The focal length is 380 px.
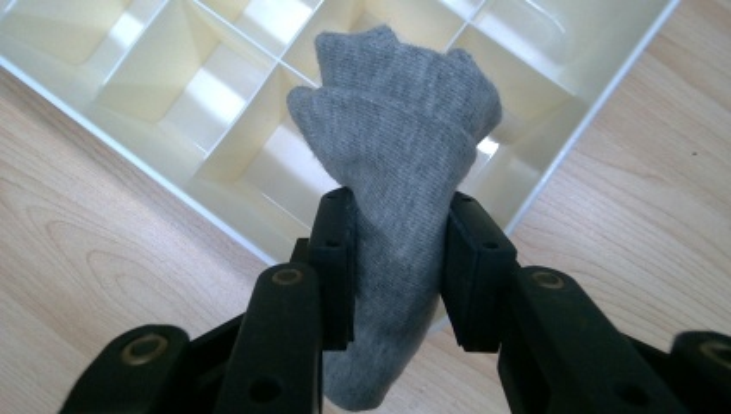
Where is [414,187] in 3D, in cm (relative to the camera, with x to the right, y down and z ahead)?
(1.1, -0.4, 8.5)

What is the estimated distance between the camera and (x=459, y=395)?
206 millimetres

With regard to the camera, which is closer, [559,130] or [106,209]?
[559,130]

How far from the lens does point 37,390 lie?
0.21 metres

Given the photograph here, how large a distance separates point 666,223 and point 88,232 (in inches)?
12.98

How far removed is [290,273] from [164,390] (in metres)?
0.03

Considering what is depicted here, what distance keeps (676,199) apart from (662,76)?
7.1cm

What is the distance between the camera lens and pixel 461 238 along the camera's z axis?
0.08 metres

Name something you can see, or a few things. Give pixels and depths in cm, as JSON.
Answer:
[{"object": "rolled grey sock", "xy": [397, 164], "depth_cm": 8.5}]

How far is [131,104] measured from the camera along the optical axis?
0.626 feet

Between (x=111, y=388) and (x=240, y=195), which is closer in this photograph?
(x=111, y=388)

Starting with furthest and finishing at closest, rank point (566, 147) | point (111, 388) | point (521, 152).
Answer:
point (521, 152)
point (566, 147)
point (111, 388)

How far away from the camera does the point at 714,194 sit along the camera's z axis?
8.31 inches

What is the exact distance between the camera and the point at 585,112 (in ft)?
0.44

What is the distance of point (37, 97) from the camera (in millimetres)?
217

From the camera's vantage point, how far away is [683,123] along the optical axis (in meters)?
0.21

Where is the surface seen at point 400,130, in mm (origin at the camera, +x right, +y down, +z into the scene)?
(8, -17, 83)

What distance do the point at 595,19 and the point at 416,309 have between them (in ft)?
0.68
